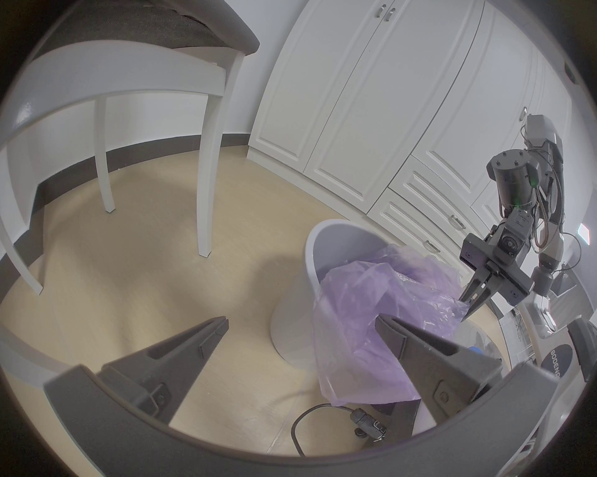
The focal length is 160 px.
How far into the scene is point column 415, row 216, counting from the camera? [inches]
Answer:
26.8 inches
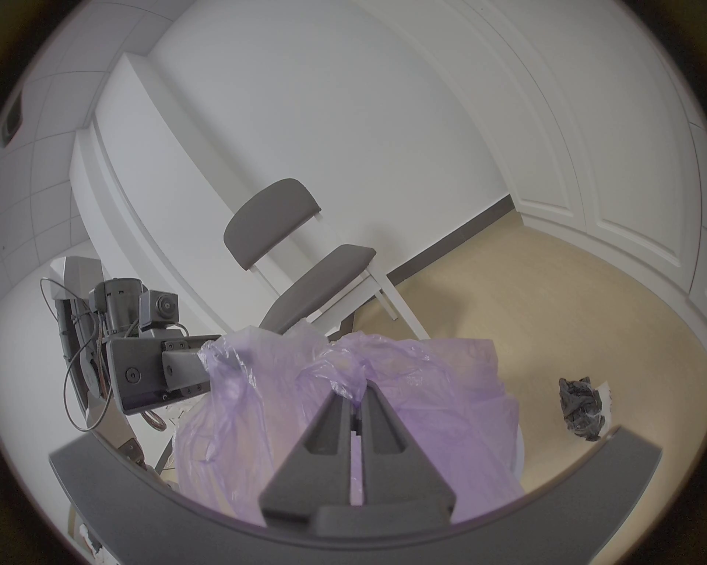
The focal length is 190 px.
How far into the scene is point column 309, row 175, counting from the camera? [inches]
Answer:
35.1 inches
